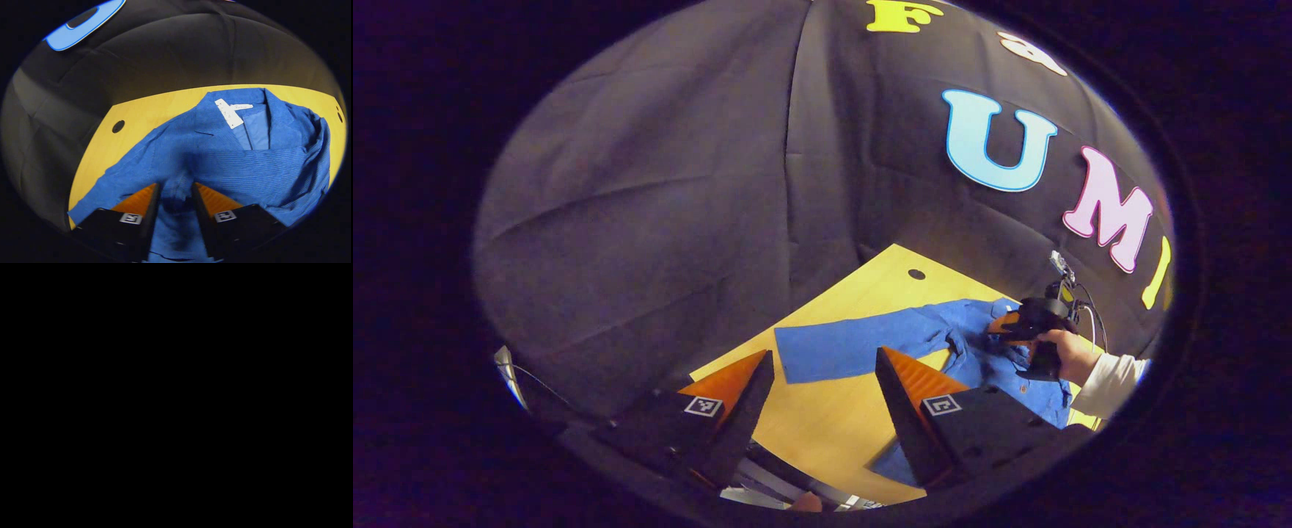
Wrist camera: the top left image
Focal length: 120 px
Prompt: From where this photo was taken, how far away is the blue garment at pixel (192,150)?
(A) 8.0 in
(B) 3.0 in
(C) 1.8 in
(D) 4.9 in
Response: A

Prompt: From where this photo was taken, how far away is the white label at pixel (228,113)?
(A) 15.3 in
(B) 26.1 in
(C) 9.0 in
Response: C

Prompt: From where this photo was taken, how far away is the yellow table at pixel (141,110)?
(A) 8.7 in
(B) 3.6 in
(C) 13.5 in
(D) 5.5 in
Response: C

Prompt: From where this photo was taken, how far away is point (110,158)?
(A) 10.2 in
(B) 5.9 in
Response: A

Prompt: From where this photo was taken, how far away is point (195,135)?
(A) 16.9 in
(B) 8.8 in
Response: B

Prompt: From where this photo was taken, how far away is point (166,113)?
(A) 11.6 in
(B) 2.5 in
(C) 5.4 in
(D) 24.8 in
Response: A

